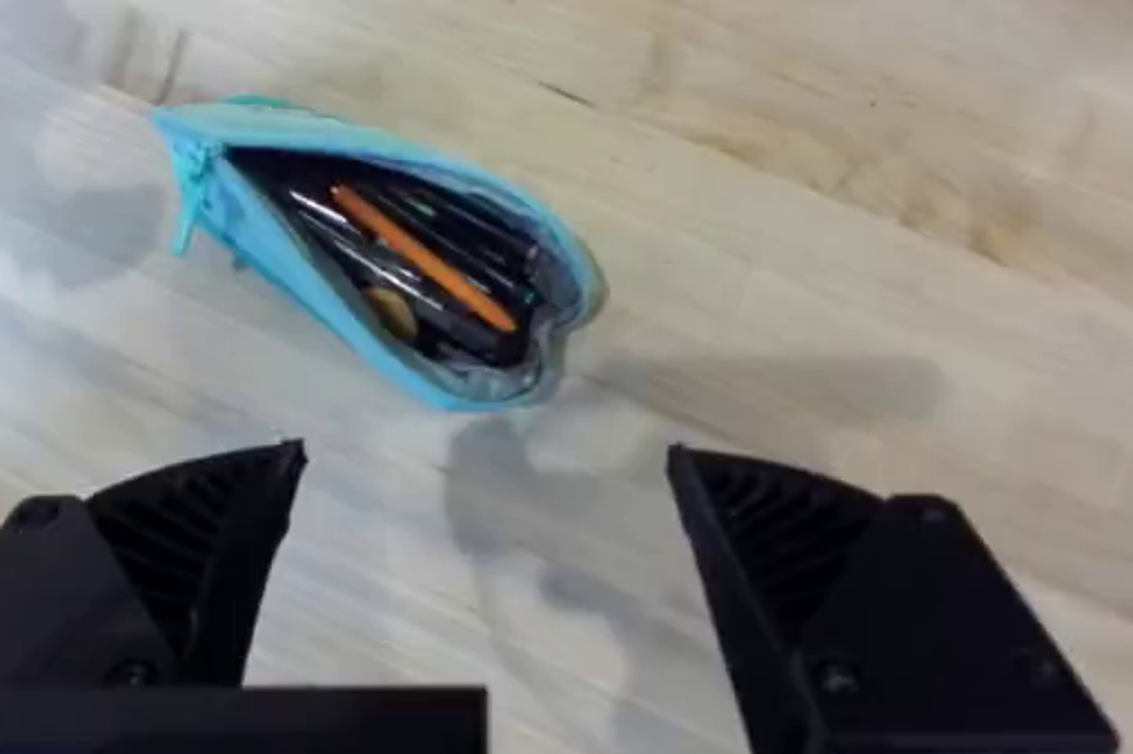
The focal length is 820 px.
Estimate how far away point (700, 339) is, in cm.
42.3
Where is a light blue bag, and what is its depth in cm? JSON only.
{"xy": [208, 130], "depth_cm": 35.9}
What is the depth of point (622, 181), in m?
0.427
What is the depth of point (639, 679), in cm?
43.1
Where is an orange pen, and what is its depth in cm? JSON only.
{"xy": [406, 245], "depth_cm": 40.3}
